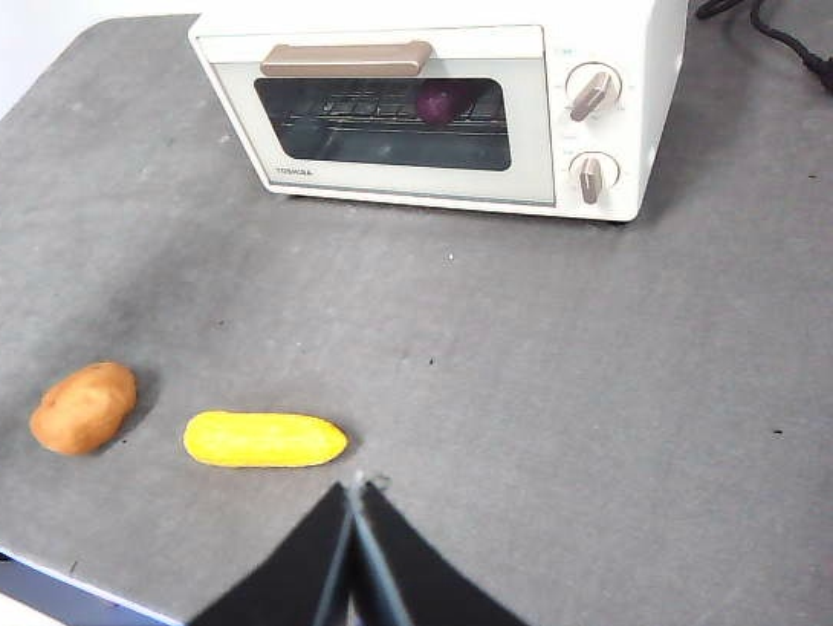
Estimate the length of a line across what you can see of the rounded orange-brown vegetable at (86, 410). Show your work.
Real span ≈ 6.6 cm
Opposite edges: (64, 378), (108, 440)
Span in the image = √((108 − 64)² + (440 − 378)²) = 76 px
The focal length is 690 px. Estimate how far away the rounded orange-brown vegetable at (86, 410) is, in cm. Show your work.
Depth = focal length × real span ÷ span in the image = 690 × 6.6 ÷ 76 = 59.9 cm
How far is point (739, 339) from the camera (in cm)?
50.7
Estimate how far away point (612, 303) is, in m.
0.553
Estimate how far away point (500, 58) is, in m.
0.480
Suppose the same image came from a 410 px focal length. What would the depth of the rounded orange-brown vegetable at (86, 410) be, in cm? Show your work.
Depth = focal length × real span ÷ span in the image = 410 × 6.6 ÷ 76 = 35.6 cm
